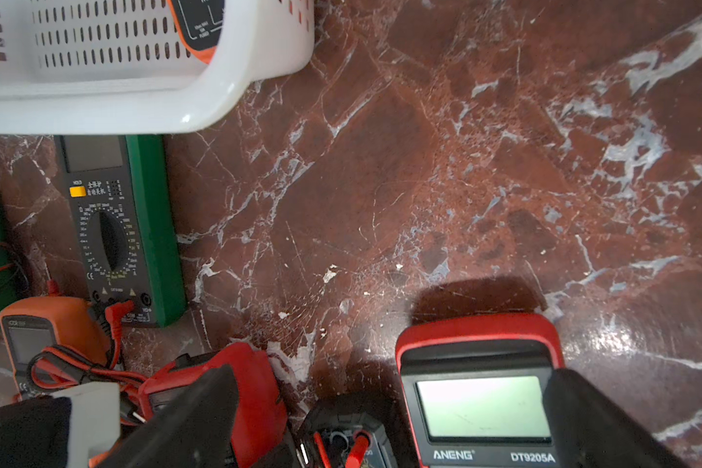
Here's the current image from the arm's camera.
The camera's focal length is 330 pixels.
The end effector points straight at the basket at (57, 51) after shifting 27.1 centimeters left and 6.4 centimeters up.
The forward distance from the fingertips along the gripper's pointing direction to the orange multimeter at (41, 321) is 13.0 centimeters.
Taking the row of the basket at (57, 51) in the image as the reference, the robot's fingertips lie below it.
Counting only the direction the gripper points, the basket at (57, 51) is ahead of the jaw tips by 22.4 centimeters.
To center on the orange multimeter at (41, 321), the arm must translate left.
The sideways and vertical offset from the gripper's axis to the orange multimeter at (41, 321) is 28.1 centimeters left and 11.7 centimeters down.
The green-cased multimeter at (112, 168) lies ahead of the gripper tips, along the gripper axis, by 15.7 centimeters.
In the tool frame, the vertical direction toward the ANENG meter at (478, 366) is down.
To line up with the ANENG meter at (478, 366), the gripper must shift right.
